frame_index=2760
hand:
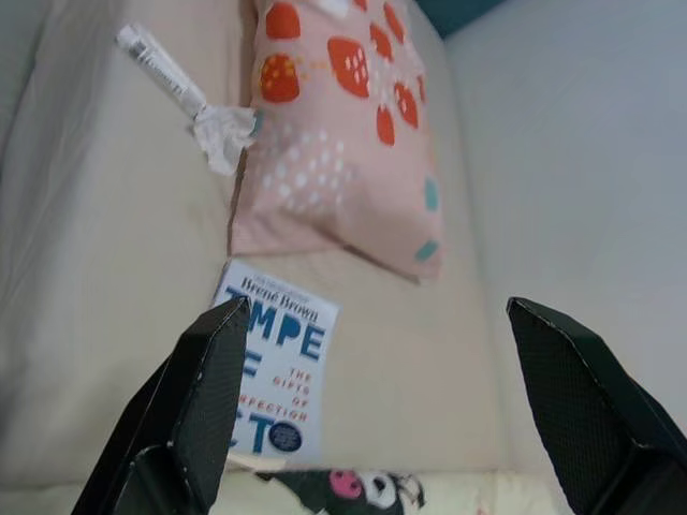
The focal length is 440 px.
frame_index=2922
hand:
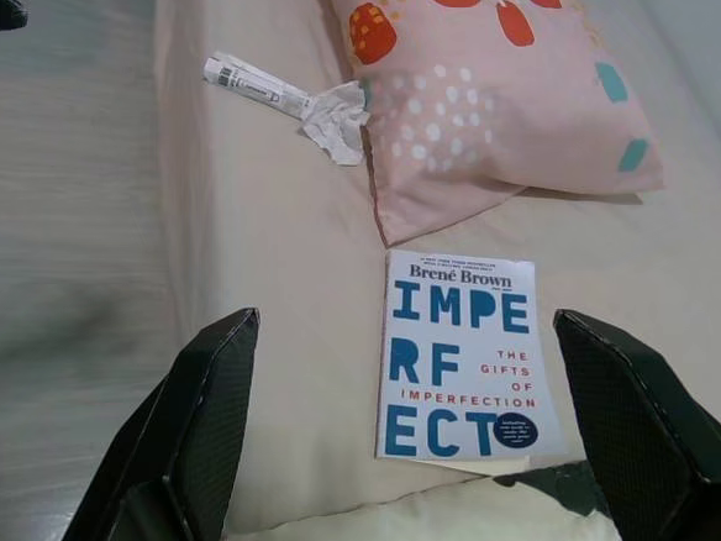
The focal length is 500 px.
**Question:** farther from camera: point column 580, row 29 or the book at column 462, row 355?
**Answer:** The farther one is point column 580, row 29.

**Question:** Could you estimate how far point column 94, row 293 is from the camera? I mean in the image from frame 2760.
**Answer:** The depth is 39.4 cm.

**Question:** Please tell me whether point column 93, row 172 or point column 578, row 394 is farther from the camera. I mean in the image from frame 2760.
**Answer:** The more distant is point column 93, row 172.

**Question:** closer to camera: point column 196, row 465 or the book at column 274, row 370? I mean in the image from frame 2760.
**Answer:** Point column 196, row 465 is nearer.

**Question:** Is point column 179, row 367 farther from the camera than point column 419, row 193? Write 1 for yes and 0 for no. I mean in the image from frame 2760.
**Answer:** 0

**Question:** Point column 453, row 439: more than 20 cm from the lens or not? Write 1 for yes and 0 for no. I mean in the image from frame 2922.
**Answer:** 1

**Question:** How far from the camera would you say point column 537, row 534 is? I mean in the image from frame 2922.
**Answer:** About 38.9 cm from the camera.

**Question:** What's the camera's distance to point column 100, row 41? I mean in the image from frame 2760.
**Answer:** Around 50.2 cm.

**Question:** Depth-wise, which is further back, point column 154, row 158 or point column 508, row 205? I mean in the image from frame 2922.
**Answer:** That's point column 154, row 158.

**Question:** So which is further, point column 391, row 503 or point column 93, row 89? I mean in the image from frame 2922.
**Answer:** Probably point column 93, row 89.

